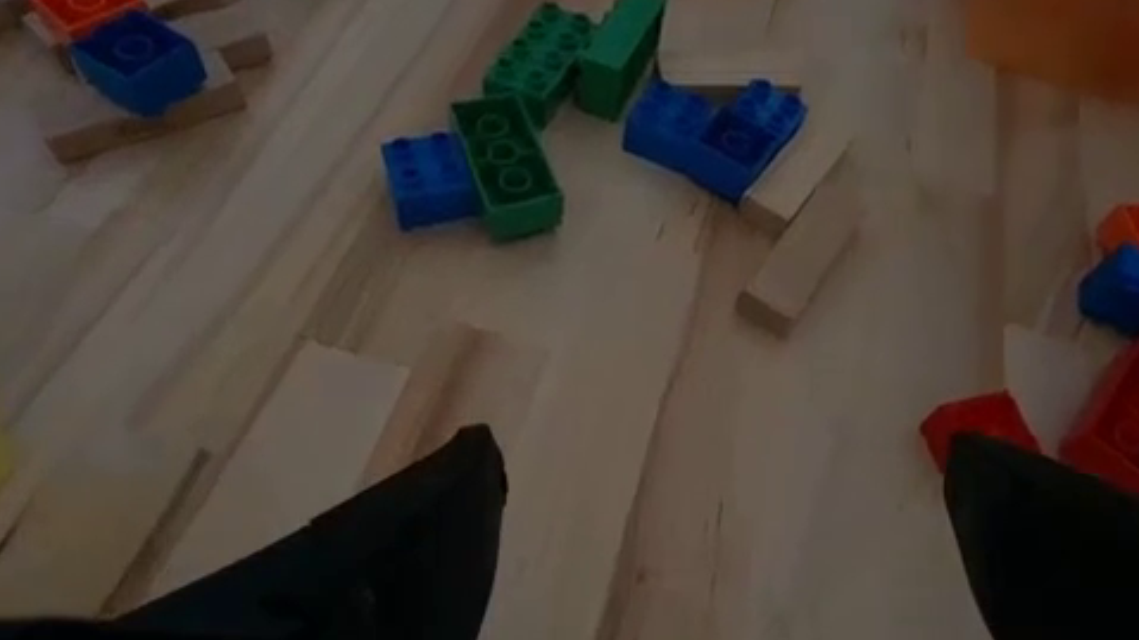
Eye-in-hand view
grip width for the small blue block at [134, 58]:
3.8 centimeters
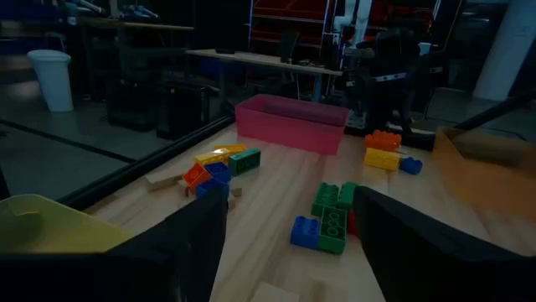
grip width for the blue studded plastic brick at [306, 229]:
3.2 centimeters
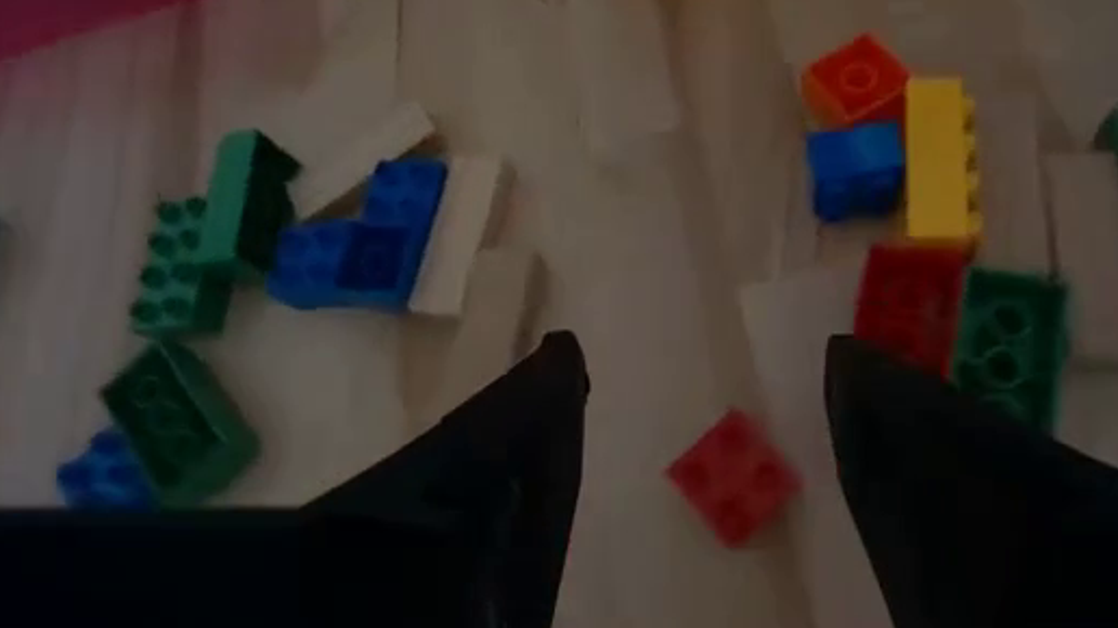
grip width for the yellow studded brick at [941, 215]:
2.3 centimeters
